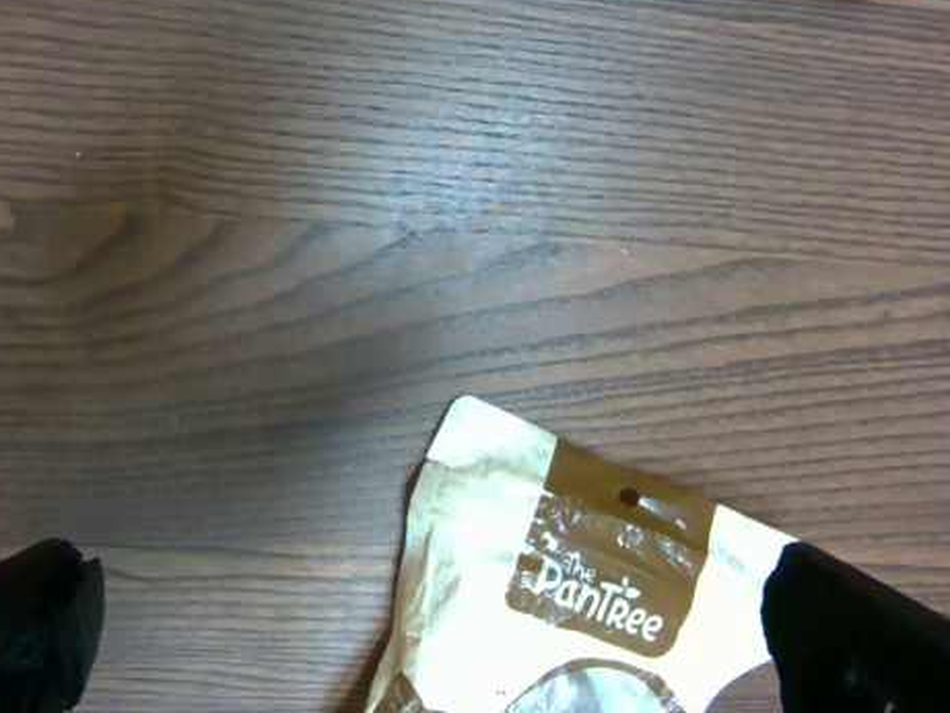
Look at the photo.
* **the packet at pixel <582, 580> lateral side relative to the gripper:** Right.
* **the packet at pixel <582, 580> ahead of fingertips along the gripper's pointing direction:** 10.9 centimetres.
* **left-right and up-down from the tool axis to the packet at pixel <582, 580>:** 6.4 centimetres right / 11.1 centimetres down.
